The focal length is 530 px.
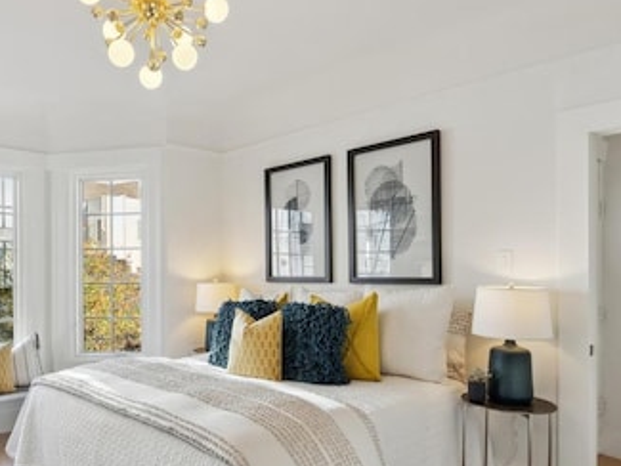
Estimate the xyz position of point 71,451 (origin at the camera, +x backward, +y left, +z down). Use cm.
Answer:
(-230, 114, 105)

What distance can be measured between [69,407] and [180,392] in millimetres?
617

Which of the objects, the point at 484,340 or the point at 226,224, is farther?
the point at 226,224

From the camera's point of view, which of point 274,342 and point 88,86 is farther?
point 88,86

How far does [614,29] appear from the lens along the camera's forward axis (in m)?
2.92

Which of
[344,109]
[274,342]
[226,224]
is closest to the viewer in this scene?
[274,342]

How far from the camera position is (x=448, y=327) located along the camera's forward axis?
3.06 metres

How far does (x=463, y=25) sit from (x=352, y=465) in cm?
249

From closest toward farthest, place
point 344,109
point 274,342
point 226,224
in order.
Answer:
point 274,342 < point 344,109 < point 226,224

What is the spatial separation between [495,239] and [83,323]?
3200 mm

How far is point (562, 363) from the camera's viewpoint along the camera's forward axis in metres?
2.93

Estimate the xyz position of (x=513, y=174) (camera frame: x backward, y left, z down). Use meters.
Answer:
(-3.18, -1.08, -0.30)

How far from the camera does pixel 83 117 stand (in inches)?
168

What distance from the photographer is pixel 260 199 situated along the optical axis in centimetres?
445

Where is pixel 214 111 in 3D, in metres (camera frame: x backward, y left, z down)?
(-4.59, 0.85, -1.02)

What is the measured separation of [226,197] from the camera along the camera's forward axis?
4.73 metres

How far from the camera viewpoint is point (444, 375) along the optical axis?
296 centimetres

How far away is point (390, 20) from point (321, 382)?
2032 mm

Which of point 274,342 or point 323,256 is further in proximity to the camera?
point 323,256

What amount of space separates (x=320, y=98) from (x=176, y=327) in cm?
211

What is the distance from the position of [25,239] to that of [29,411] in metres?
1.91

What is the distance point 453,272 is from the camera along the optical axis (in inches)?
132

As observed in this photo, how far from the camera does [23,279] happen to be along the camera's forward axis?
13.3 ft
